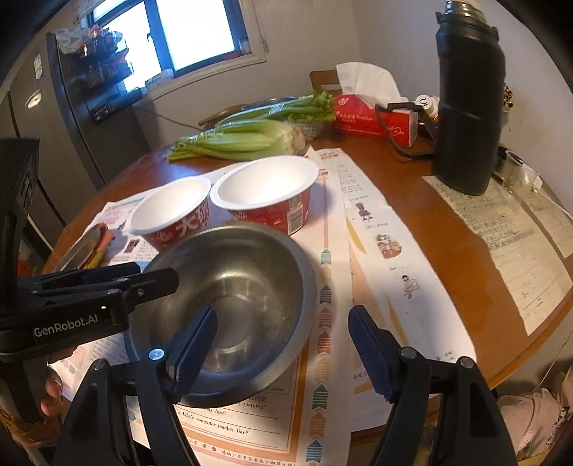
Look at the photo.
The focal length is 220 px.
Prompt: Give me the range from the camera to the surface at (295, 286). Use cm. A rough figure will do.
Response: around 15 cm

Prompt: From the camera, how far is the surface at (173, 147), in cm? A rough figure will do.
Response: around 50 cm

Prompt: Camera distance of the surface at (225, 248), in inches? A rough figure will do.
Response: around 7 in

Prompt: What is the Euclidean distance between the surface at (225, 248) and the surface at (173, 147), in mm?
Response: around 490 mm

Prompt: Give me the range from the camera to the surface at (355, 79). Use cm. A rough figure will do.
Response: around 33 cm

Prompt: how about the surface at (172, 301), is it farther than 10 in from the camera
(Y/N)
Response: N

